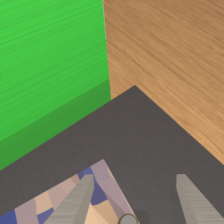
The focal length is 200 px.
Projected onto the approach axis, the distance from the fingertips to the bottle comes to 19.1 cm.
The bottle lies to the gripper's left.
